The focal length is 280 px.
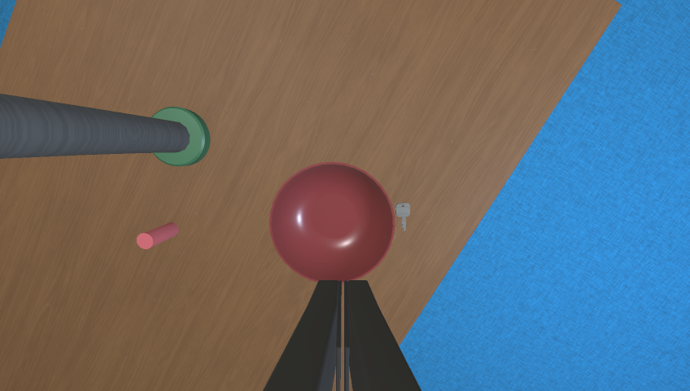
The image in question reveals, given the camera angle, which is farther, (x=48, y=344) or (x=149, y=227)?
(x=48, y=344)

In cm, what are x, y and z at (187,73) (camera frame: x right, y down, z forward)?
(-24.2, -18.7, 43.7)

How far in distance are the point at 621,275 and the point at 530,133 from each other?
1.324 metres

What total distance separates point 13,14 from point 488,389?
1.925 meters

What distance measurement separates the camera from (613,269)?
4.129ft

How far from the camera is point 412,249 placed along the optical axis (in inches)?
18.74

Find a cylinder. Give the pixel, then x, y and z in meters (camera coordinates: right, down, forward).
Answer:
(157, 235), at (-0.280, 0.060, 0.424)

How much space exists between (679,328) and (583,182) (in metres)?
0.847

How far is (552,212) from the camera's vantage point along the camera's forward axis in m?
1.222

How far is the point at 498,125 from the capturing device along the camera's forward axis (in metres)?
0.443

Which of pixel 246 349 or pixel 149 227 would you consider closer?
pixel 149 227

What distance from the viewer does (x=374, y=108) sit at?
0.442m

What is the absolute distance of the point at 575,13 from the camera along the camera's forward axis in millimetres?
417

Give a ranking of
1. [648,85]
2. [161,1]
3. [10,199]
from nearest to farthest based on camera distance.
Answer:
[161,1] → [10,199] → [648,85]

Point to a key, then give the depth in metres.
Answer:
(403, 213), 0.463 metres

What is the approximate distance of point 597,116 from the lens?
3.802 feet

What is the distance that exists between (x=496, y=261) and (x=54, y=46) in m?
1.482

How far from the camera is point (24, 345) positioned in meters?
0.512

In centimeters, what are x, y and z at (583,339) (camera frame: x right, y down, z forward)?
(110.2, 66.3, 131.2)

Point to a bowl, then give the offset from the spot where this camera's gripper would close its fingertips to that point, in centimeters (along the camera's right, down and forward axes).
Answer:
(332, 222), offset (-2.0, 0.3, 35.7)
